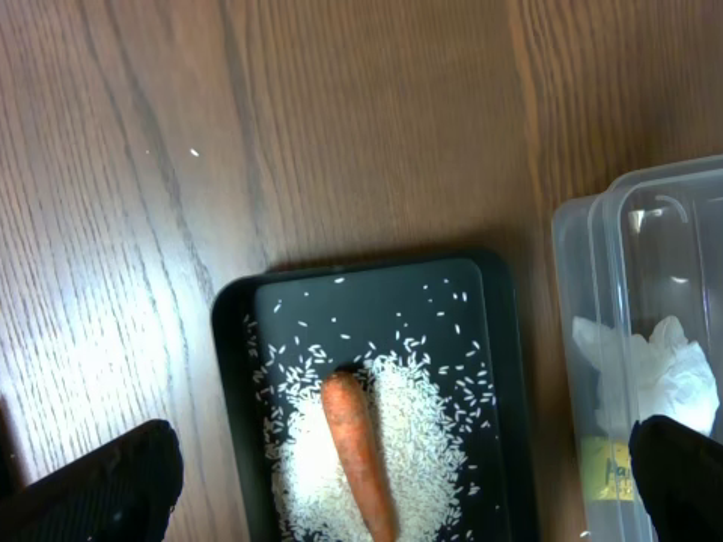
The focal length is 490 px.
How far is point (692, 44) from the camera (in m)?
0.352
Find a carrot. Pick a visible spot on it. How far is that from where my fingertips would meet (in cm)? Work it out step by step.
Where the fingertips would meet: pixel (397, 445), depth ≈ 9.5 cm
Carrot: pixel (344, 401), depth ≈ 31.8 cm
Forward = object depth - fingertip depth = 31.8 - 9.5 = 22.3 cm
Right of the fingertips ≈ -3.7 cm
Down from the fingertips ≈ 5.0 cm
Distance = √(forward² + right² + down²) = √(22.3² + (-3.7)² + 5.0²) = 23.2 cm
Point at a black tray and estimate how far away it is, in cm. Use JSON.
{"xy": [380, 291], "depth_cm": 33.9}
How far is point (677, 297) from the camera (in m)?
0.364
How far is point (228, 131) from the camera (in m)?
0.320
